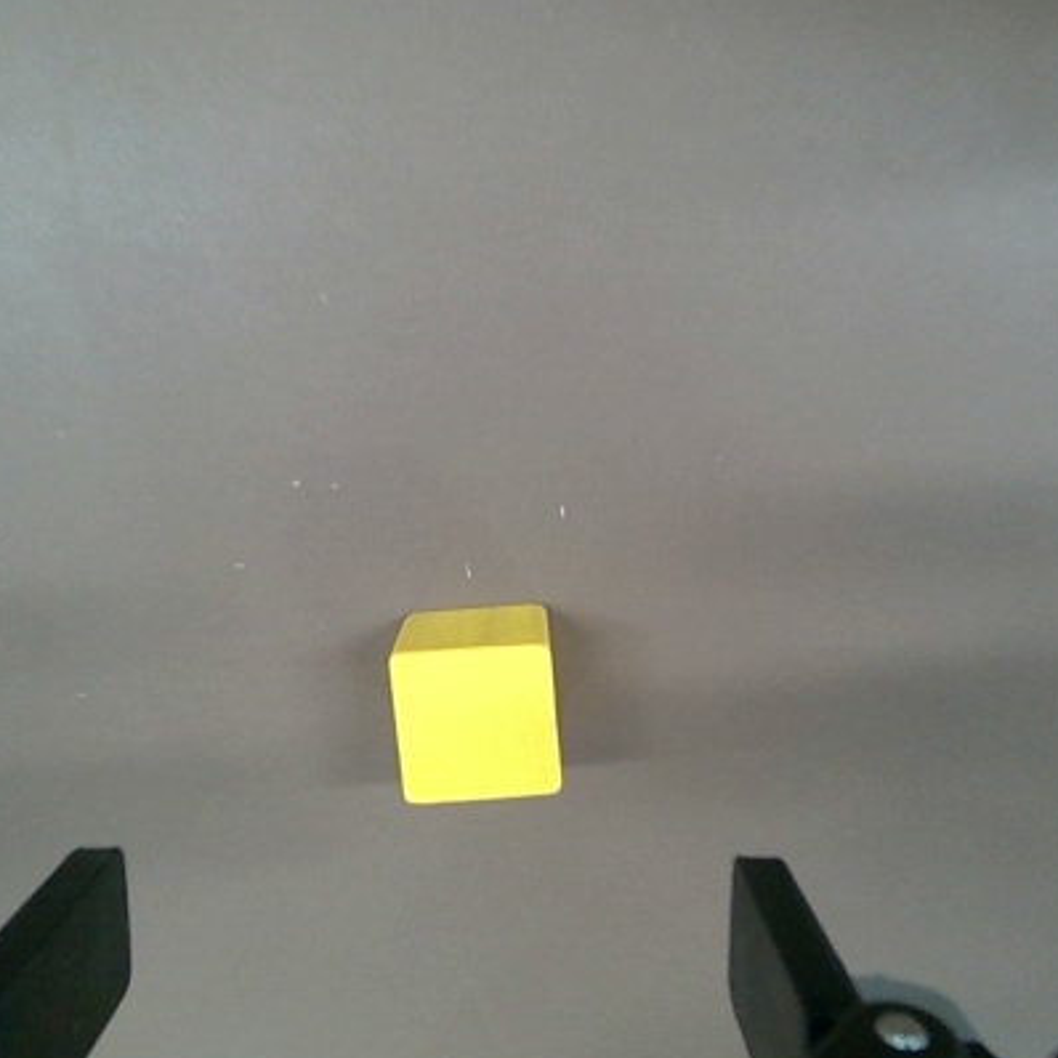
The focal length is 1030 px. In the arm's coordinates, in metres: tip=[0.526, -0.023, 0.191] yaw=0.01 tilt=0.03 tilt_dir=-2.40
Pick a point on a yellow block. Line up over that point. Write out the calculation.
Yellow block: at (466, 668)
Where the gripper would land: (477, 632)
Error right in the image ≈ -0.003 m
Error up in the image ≈ -0.009 m
Image right, in the arm's axes = (cos(yaw), sin(yaw)) = (cos(0.01), sin(0.01)) = (1.000, 0.010)
Image up, in the arm's axes = (-sin(yaw), cos(yaw)) = (-0.010, 1.000)
Move = error right × image right + error up × image up = -0.003 × (1.000, 0.010) + (-0.009) × (-0.010, 1.000) = (-0.003, -0.009) m
Goal = tip + move = (0.526, -0.023) + (-0.003, -0.009) = (0.523, -0.032) m
Length of the move = √((-0.003)² + (-0.009)²) = 0.009 m
Lined up before the move (within 0.02 m)? 0.009 < 0.02, so yes
